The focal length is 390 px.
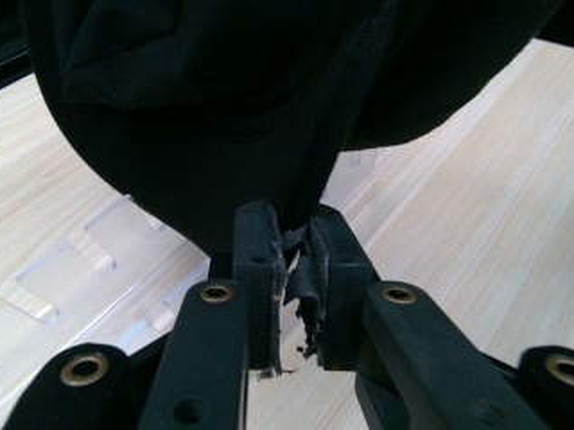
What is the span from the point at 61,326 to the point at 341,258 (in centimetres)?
19.4

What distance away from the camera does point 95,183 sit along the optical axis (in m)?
0.306

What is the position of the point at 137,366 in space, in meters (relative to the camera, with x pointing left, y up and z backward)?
(0.024, -0.024, -0.060)

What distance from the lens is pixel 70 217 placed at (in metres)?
0.285

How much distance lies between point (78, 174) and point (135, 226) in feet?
0.451

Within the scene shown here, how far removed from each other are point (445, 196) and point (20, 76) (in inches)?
42.94

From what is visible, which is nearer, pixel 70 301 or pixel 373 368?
pixel 373 368

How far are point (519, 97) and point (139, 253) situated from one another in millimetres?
349

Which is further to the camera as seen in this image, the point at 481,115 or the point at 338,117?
the point at 481,115

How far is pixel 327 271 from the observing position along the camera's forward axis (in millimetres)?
82

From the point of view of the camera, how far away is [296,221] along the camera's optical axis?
0.356 feet

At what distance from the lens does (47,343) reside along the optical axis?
0.206 m

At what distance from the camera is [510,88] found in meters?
0.371

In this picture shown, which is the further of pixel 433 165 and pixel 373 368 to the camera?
pixel 433 165

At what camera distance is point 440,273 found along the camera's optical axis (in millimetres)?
253

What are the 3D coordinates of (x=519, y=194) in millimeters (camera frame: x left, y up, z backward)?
(-165, 15, -292)

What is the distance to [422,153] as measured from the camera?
32.1cm
